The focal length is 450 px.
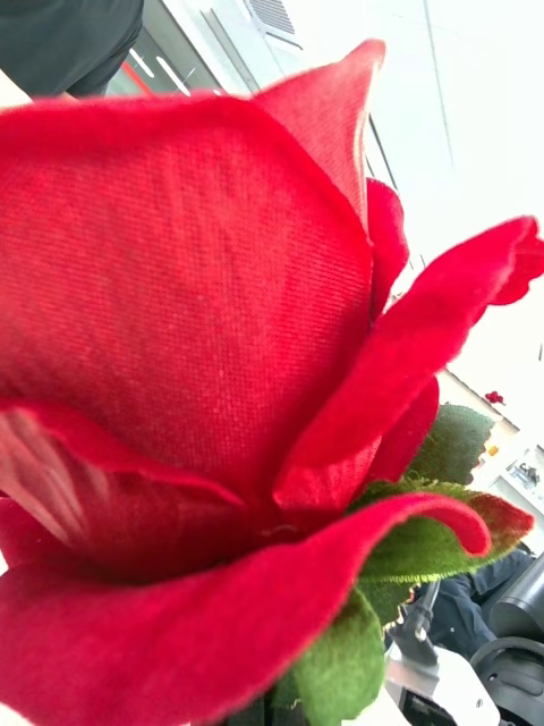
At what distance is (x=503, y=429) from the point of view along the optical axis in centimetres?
544.5

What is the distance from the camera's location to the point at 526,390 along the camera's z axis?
5.40 meters

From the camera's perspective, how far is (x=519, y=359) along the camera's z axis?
558.0cm

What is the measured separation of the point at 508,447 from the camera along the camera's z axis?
535.0cm
